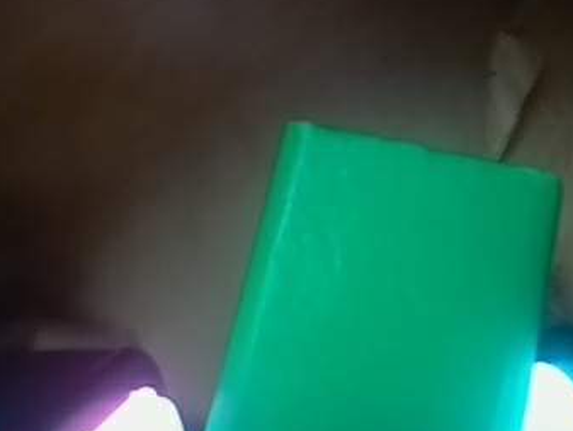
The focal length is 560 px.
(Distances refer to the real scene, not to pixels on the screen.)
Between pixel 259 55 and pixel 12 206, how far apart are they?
0.068 meters

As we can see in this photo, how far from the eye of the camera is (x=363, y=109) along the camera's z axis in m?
0.134

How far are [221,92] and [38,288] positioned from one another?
0.209 ft

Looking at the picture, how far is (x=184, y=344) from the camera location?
0.132 m

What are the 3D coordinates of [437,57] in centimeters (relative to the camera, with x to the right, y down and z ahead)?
(3.6, -3.8, 13.1)

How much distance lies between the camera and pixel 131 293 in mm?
135

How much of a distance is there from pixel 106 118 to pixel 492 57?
93mm

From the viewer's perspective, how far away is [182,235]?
136 mm

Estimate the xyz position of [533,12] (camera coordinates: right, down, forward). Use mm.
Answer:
(59, -48, 127)

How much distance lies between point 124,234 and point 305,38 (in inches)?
2.49

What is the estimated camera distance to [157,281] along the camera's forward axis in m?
0.134

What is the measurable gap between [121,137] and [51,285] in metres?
0.039

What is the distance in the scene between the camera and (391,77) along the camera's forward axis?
0.133 metres

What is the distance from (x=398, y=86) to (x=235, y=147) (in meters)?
0.042

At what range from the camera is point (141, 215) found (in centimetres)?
13.6

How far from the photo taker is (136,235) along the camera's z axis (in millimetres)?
136

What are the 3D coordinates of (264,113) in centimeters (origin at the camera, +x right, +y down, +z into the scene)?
(-0.5, -2.4, 13.5)

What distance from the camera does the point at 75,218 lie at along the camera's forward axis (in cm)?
13.5
